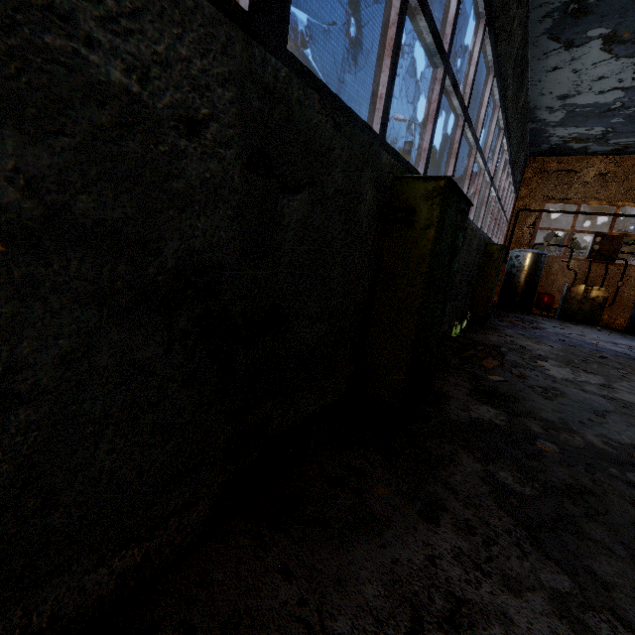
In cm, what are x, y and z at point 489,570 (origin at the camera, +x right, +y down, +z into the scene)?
(107, 156, 197)

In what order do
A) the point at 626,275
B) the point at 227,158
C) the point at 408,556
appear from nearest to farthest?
1. the point at 227,158
2. the point at 408,556
3. the point at 626,275

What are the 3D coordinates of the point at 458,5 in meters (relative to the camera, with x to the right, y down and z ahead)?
(1.46, -3.23, 3.28)

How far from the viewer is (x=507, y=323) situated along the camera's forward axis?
35.6 feet

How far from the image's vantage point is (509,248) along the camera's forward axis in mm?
14836

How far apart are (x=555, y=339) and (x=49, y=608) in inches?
450

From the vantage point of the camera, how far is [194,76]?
46.6 inches

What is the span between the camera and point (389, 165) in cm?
273

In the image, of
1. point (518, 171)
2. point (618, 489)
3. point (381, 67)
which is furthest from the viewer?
point (518, 171)

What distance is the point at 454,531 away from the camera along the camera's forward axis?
2.21 m

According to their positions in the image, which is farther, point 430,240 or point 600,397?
point 600,397

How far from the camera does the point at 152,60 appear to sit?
105 cm

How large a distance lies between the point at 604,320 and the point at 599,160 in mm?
6775

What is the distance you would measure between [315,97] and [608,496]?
12.9 feet

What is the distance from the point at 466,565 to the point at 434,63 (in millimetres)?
4403

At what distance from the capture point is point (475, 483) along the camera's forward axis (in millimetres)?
2725

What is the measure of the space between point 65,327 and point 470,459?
333 cm

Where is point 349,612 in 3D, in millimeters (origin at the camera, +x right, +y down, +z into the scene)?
(166, 1516, 1631)

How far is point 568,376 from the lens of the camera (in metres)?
6.04

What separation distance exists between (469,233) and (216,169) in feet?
21.6

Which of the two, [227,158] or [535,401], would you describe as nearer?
[227,158]

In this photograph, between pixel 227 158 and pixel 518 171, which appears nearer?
pixel 227 158

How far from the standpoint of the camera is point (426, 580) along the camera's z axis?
72.6 inches
